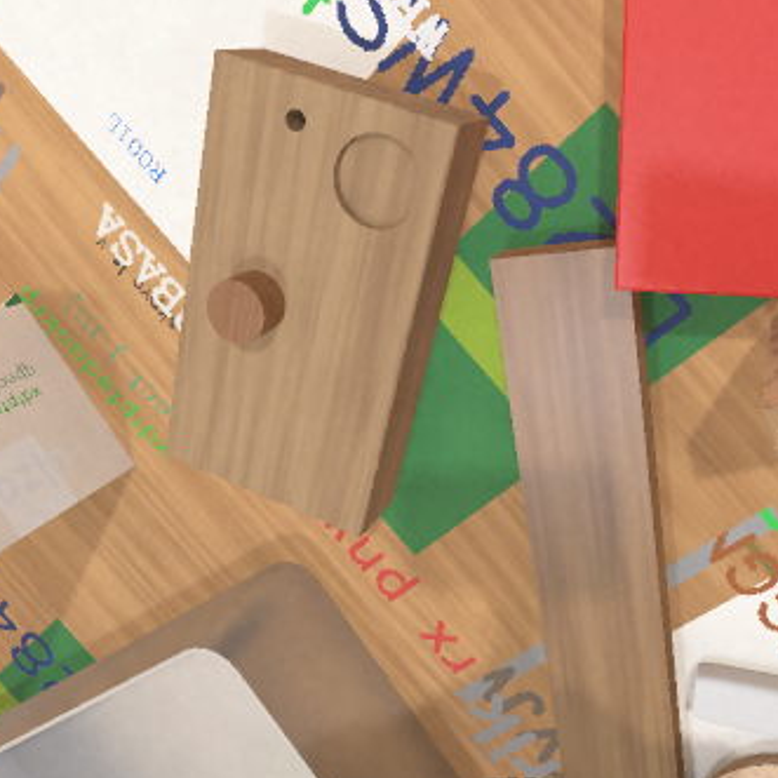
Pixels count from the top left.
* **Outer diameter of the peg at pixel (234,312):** 0.7 in
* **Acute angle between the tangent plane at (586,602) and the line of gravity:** 90 degrees
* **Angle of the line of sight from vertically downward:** 30 degrees
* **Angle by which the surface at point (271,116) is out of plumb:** 90 degrees
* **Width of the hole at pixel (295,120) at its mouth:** 0.2 in
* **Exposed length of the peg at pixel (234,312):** 0.4 in
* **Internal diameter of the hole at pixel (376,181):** 0.9 in
